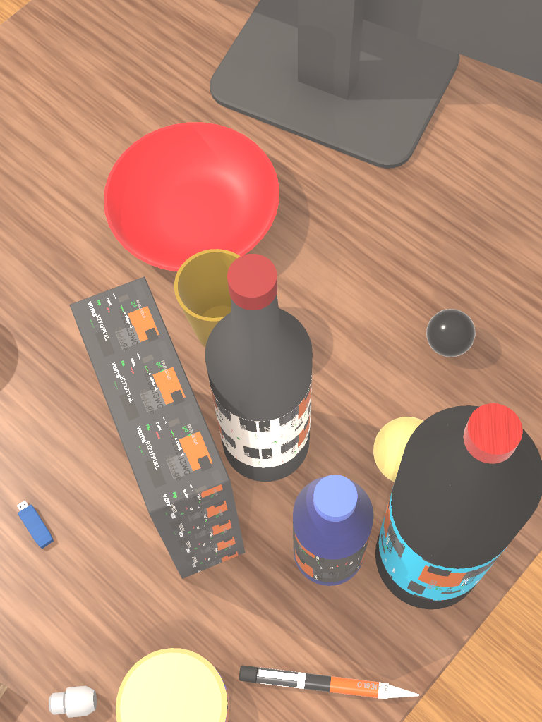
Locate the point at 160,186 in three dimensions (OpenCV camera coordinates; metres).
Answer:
(-0.107, -0.170, 0.992)

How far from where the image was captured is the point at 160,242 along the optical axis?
96.8cm

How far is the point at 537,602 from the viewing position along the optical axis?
172.4 centimetres

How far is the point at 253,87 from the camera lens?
1031 mm

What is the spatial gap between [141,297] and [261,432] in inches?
5.34

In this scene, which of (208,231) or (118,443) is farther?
(208,231)

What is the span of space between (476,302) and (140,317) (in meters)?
0.362

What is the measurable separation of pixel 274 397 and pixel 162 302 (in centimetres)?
27.6

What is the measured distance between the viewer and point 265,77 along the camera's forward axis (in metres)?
1.035

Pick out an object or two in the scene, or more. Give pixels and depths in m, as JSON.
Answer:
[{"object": "plug", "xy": [34, 524], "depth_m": 0.857}, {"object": "bowl", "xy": [190, 194], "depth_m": 0.989}]

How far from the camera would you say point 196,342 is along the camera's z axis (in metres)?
0.930

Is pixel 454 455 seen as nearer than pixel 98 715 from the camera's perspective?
Yes

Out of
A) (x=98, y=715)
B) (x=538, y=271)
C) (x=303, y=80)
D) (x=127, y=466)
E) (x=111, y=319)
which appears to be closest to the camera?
(x=111, y=319)

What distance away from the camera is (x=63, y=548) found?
0.856m

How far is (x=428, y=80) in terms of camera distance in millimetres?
1029

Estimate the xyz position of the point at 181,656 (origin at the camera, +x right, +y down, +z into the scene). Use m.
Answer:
(-0.069, 0.227, 0.785)

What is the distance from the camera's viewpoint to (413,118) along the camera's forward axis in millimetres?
1011

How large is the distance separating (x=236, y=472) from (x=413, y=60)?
18.36 inches
